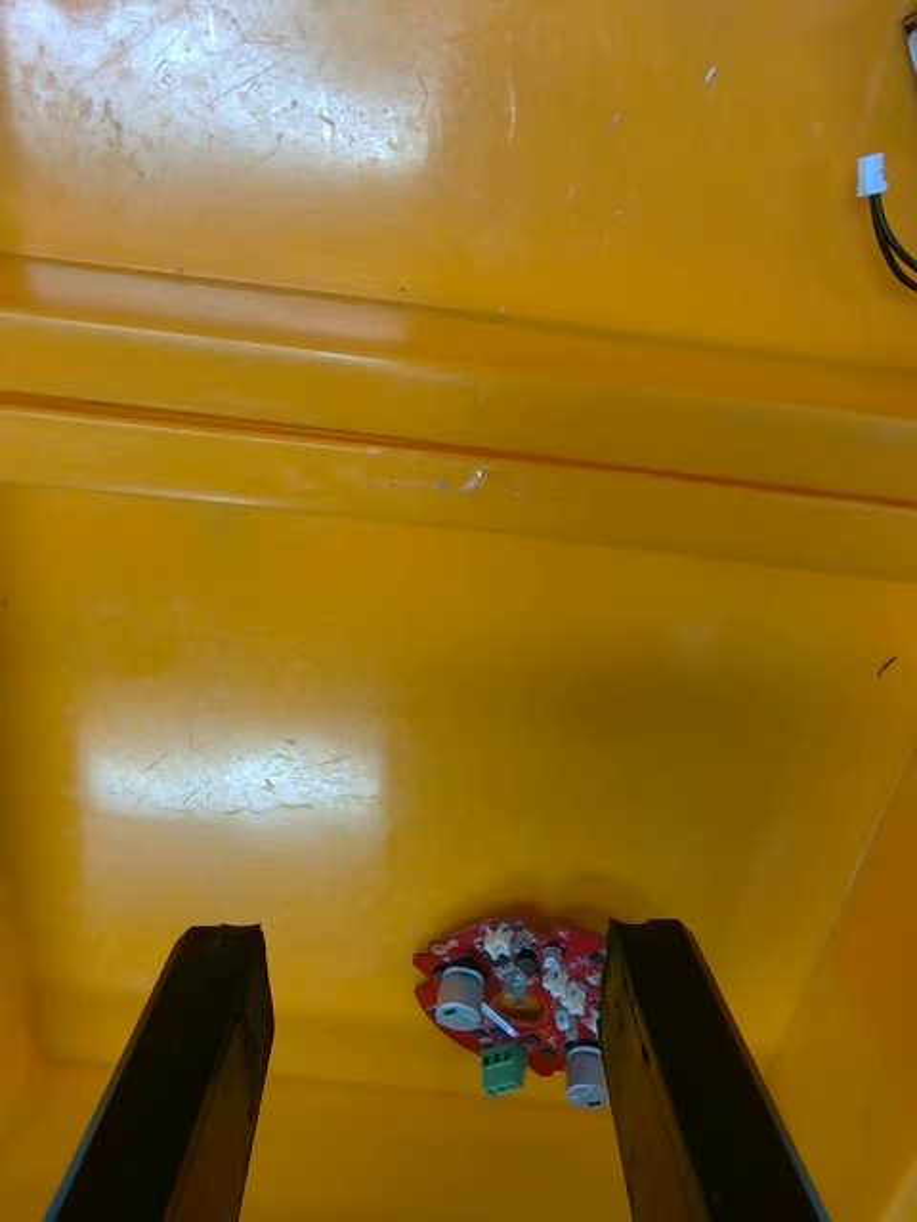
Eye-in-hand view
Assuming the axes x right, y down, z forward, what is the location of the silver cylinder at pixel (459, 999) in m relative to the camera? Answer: (0.007, 0.142, 0.260)
